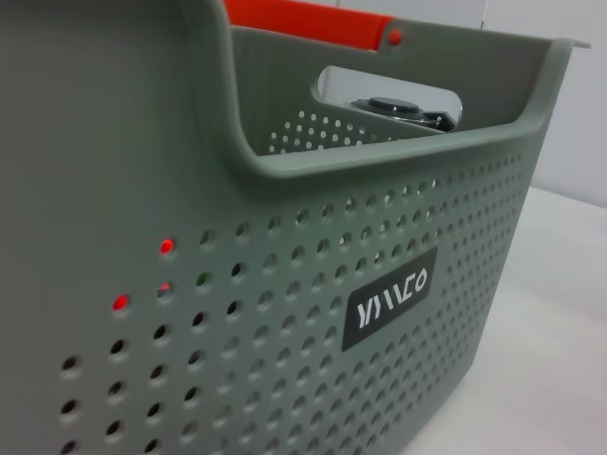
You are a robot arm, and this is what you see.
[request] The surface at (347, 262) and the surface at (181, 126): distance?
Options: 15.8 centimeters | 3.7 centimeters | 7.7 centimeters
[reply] 7.7 centimeters
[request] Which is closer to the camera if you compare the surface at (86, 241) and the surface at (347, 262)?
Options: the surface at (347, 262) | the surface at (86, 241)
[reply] the surface at (86, 241)
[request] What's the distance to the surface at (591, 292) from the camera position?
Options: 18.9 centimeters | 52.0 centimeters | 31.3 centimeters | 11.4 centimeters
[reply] 52.0 centimeters
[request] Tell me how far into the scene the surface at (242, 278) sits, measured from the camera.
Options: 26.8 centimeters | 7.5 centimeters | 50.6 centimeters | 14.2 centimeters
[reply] 14.2 centimeters
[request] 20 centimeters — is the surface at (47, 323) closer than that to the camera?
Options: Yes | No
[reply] Yes
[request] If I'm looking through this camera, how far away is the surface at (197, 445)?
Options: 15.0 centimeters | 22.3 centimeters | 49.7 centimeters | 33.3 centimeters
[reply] 15.0 centimeters
